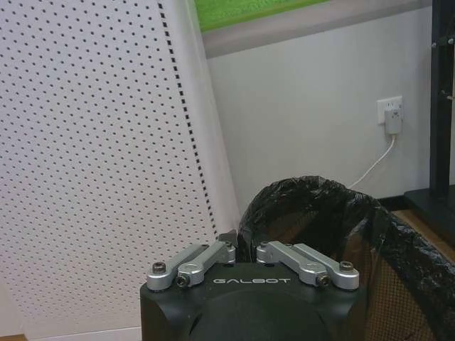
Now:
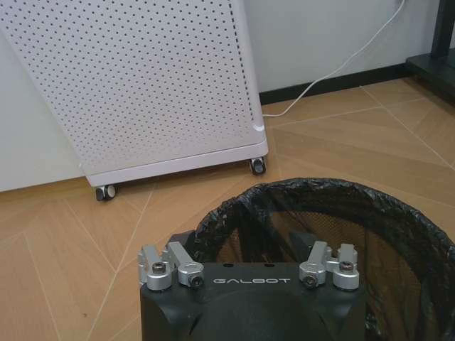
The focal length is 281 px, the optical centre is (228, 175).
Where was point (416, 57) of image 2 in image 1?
[415, 192]
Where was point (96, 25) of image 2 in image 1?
[53, 186]
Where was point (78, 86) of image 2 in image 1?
[27, 243]
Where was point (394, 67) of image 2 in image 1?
[392, 200]
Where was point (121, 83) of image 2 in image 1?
[76, 243]
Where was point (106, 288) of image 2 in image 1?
out of view
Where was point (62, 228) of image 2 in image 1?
out of view
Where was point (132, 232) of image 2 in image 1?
out of view
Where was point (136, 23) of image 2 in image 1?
[97, 186]
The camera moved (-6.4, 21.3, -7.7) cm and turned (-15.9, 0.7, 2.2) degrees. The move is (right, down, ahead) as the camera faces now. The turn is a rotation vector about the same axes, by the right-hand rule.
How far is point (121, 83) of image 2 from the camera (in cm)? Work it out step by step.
Match in image 1: (76, 243)
Lens distortion: small
Corrected for the turn = (76, 243) rotated by (15.9, -0.7, -2.2) degrees = (77, 170)
Shift in y = 170 - 83 = 87 px
Pixels from centre = 170 - 175 = -5 px
Depth = (focal length * move down - pixels from centre * move ahead) / shift = (281 * 21.3 - (-5) * (-7.7)) / 87 = (5985.3 - 38.5) / 87 = 5946.8 / 87 = 68.4 cm
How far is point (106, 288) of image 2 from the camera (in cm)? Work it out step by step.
Match in image 1: out of view, so can't triangulate
Estimated depth: about 59.6 cm
